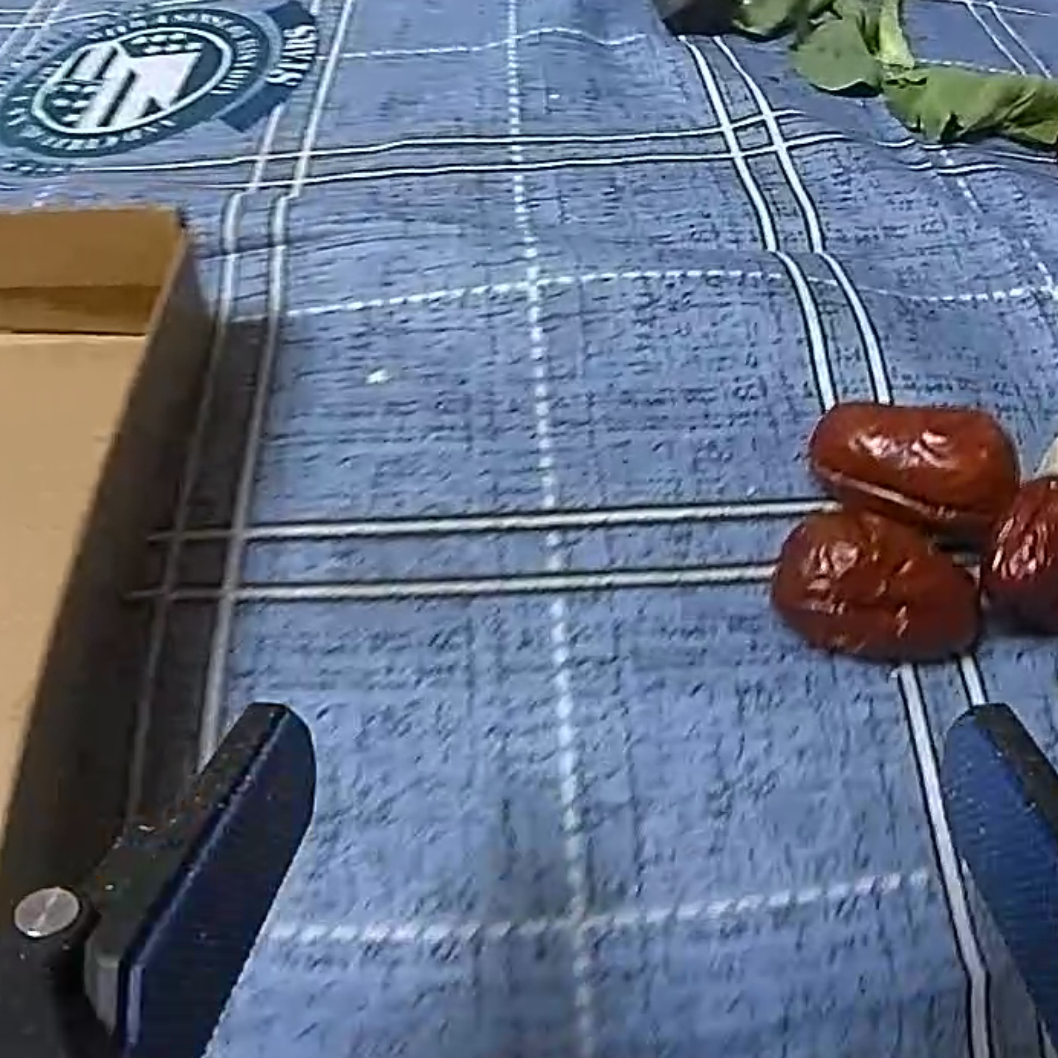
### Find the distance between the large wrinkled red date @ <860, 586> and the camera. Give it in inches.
The depth is 7.1 in.

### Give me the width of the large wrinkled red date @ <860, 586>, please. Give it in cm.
Close to 2.8 cm.

